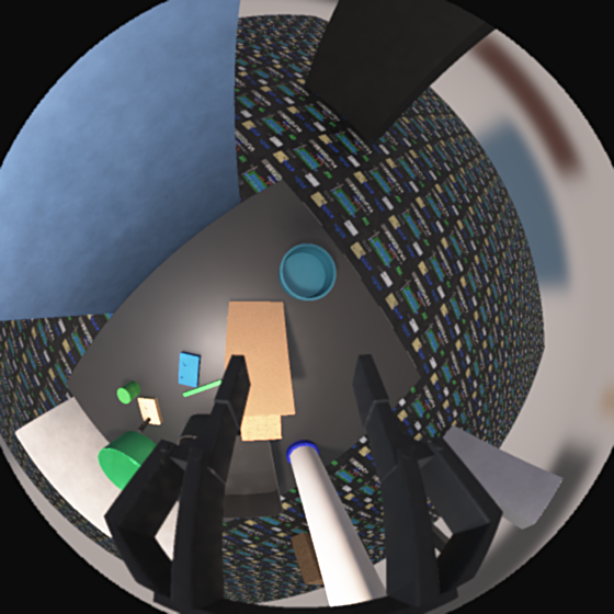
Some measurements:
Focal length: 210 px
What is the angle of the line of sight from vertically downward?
about 14°
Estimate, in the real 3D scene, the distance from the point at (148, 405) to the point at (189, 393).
about 124 millimeters
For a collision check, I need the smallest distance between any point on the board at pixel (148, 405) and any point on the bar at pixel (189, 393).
about 84 millimeters
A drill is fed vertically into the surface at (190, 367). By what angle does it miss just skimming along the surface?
about 87°
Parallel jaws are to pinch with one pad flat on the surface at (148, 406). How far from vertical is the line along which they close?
about 1°
